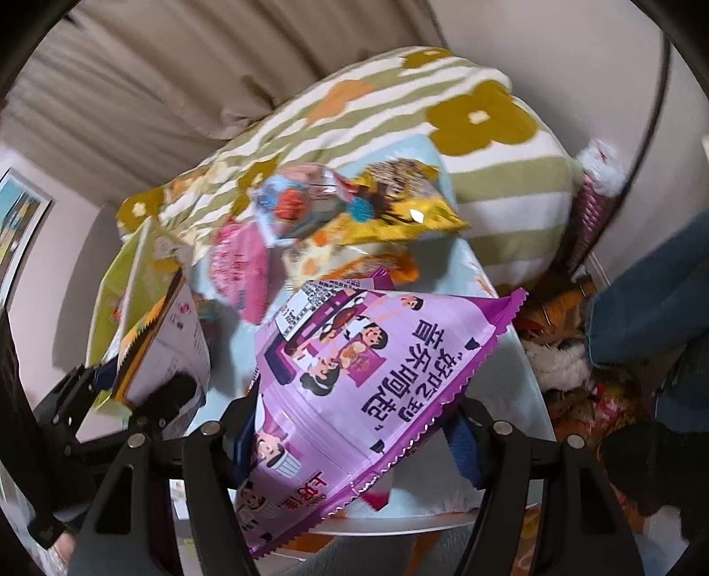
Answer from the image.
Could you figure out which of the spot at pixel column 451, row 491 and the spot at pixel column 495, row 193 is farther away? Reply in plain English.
Farther: the spot at pixel column 495, row 193
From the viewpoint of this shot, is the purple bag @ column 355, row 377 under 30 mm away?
no
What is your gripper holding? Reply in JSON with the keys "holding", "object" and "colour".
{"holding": true, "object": "printed packet with cartoon people on it", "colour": "purple"}
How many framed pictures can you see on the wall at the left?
Just one
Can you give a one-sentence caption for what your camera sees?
Colourful packets lie on a light-blue table beside a bed with a striped, flowered cover.
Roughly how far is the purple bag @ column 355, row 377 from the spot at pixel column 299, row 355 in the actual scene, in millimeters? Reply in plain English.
I'd say 21 mm.
